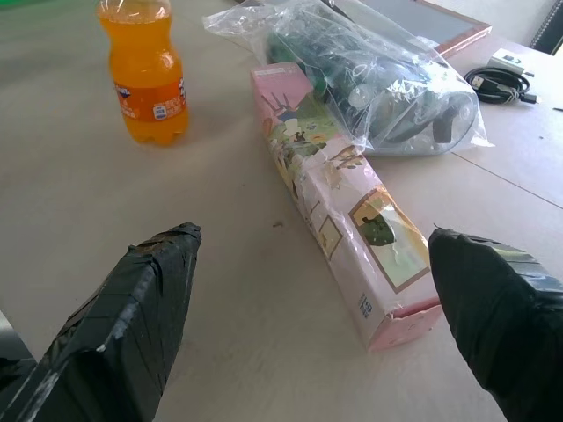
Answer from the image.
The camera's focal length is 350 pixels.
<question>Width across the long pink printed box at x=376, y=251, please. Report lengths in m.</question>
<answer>roughly 0.058 m</answer>
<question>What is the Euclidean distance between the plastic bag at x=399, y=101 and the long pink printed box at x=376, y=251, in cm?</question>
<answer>I'd say 13.9 cm.</answer>
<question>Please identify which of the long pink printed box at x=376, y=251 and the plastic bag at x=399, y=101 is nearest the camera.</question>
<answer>The long pink printed box, it seems.</answer>
